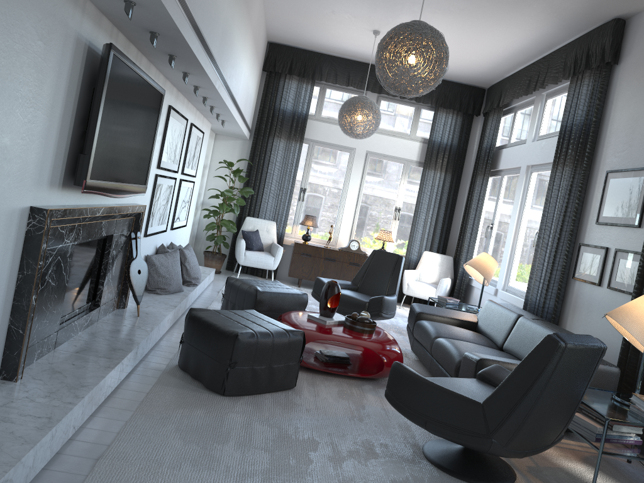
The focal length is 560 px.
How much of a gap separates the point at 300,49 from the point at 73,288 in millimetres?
5570

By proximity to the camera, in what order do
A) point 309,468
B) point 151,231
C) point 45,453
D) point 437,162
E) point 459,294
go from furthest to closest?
point 437,162 → point 459,294 → point 151,231 → point 309,468 → point 45,453

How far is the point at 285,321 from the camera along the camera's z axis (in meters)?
4.12

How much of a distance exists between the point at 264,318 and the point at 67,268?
126 centimetres

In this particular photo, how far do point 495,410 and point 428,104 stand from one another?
6.29 m

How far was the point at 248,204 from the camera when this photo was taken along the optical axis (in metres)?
7.88

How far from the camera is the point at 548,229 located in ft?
17.7

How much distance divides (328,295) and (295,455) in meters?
1.72

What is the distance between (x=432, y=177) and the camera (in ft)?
26.6

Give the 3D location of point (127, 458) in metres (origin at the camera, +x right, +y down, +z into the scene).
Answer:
(-0.79, 0.97, 2.25)

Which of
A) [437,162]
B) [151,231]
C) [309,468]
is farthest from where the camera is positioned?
[437,162]

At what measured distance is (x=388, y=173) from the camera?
8180mm

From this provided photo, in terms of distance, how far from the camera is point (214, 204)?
801 centimetres

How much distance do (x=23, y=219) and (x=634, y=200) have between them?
4161 mm

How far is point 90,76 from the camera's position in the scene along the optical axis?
278 centimetres

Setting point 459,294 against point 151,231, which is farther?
point 459,294

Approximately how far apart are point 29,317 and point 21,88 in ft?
3.22

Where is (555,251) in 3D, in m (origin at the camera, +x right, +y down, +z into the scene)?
(2.15, 0.30, 5.15)

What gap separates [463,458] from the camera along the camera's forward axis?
2790 mm

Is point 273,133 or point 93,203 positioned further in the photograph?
point 273,133

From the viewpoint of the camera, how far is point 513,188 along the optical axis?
22.5 ft

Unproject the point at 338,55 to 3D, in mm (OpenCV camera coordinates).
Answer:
(237, -2322, 7913)

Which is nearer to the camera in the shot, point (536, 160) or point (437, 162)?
point (536, 160)
